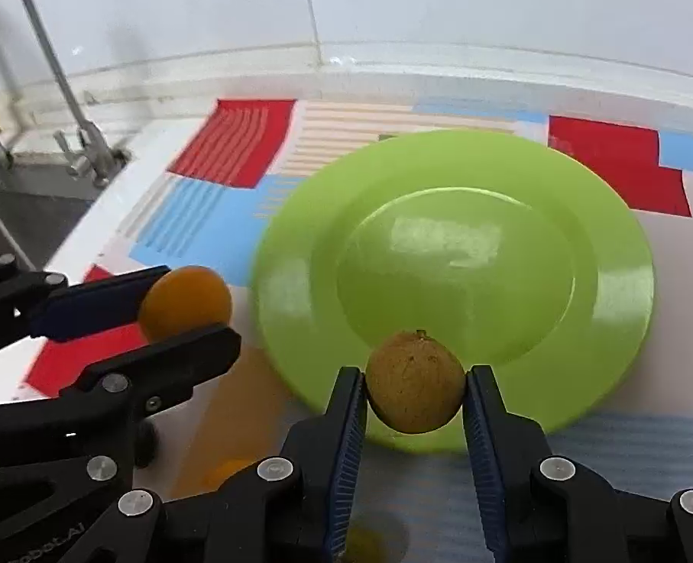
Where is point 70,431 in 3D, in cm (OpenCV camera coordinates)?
(-6.6, 3.6, 9.3)

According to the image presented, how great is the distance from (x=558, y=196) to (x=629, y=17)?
0.14m

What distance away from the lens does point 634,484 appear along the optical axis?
164 mm

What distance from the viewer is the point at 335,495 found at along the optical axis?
0.246ft

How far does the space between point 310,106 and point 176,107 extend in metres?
0.16

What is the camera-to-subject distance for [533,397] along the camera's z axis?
7.38 inches

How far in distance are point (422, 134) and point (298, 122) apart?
0.366 feet

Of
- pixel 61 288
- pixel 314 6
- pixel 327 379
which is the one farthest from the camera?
pixel 314 6

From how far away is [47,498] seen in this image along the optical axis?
75 millimetres

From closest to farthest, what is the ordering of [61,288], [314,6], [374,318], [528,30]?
[61,288]
[374,318]
[528,30]
[314,6]

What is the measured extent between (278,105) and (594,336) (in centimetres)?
30.4

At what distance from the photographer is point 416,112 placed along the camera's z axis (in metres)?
0.33

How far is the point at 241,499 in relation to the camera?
7.0cm

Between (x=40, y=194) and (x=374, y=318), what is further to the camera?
(x=40, y=194)

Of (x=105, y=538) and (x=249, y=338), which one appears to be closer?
(x=105, y=538)

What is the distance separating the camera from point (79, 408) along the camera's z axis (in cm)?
9.7

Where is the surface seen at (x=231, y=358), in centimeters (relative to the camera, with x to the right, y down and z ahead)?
(-3.7, 2.4, 14.5)

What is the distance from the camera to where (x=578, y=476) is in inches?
2.68

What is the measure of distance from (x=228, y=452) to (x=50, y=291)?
0.378 feet

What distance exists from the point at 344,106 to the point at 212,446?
264mm

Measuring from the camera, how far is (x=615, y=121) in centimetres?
29.1

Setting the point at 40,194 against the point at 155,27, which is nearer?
the point at 155,27

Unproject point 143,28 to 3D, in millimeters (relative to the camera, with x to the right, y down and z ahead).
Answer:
(-209, -240, 382)
